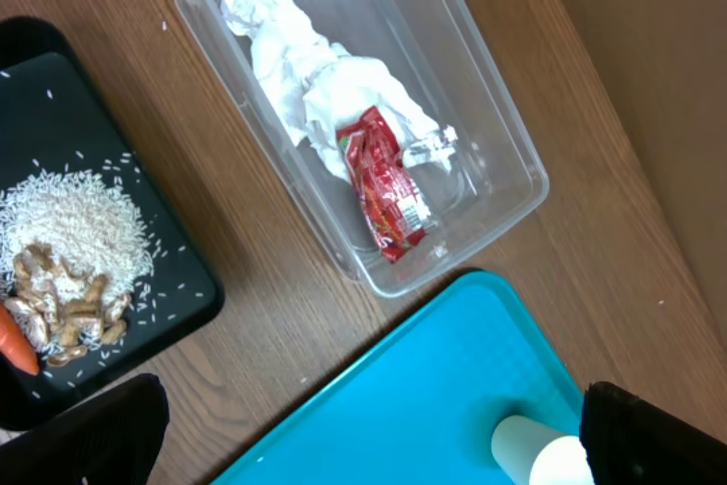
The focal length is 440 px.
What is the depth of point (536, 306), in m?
0.496
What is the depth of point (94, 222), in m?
0.361
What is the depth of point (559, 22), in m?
0.512
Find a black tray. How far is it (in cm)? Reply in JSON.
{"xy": [14, 62], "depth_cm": 34.9}
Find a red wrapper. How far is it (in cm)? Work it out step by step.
Pixel: (396, 210)
Opposite edges: (355, 124), (412, 246)
Apparent size = √((412 - 355)² + (246 - 124)²) = 135 px
Real size ≈ 12.5 cm
Depth = focal length × real size / apparent size = 440 × 12.5 / 135 = 40.7 cm
